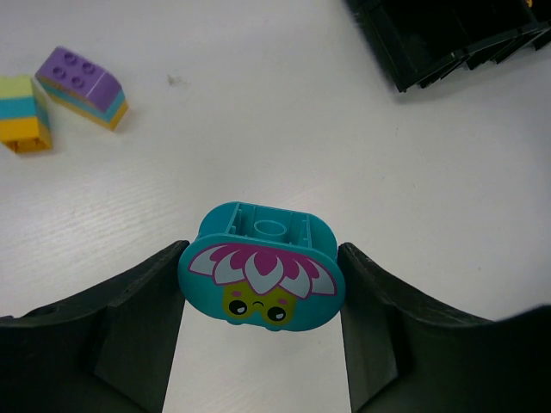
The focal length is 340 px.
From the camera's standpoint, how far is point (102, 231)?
316 mm

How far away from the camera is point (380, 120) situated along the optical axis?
16.48 inches

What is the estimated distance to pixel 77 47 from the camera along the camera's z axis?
34.4cm

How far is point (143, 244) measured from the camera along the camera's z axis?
0.322 m

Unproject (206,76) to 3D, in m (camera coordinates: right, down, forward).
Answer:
(-0.073, -0.151, 0.373)

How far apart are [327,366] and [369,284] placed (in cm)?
28.4

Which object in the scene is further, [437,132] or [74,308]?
[437,132]

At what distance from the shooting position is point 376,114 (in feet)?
1.373

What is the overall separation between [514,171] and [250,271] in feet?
1.594

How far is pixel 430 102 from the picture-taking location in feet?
1.453

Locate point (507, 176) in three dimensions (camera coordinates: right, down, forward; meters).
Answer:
(0.319, -0.047, 0.451)

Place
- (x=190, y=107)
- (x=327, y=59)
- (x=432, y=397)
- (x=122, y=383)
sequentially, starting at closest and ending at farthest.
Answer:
(x=432, y=397) < (x=122, y=383) < (x=190, y=107) < (x=327, y=59)

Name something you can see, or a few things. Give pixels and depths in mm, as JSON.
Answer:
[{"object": "cyan oval brick", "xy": [260, 279], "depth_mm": 117}]

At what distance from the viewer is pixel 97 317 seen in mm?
73

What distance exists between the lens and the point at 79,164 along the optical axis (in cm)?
32.2

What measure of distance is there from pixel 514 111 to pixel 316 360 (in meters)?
0.445

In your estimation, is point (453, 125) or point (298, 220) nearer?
point (298, 220)

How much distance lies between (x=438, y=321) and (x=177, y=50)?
0.389 meters
